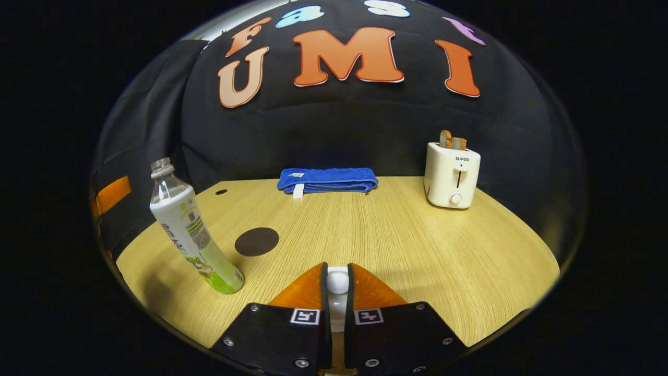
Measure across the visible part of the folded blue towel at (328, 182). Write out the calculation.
Actual size ~ 35.0 cm
Edge pixels: (277, 183), (378, 182)
Apparent size = sqrt((378 - 277)**2 + (183 - 182)**2) = 101 px
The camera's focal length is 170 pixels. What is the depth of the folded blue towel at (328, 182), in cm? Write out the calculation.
Depth = focal length * actual size / apparent size = 170 * 35.0 / 101 = 58.9 cm
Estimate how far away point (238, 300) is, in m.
0.154
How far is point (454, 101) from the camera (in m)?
0.384
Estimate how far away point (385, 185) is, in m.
0.545
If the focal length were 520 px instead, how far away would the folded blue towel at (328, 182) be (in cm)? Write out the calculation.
Depth = focal length * actual size / apparent size = 520 * 35.0 / 101 = 180.2 cm
